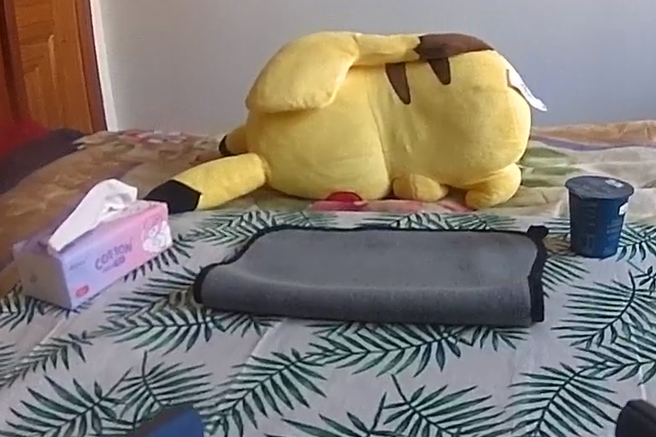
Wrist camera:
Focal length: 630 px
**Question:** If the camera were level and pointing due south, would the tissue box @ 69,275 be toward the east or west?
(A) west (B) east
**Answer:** (B)

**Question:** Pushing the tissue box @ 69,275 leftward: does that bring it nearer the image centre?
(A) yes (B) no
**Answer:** (B)

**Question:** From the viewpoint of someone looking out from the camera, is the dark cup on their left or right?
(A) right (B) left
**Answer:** (A)

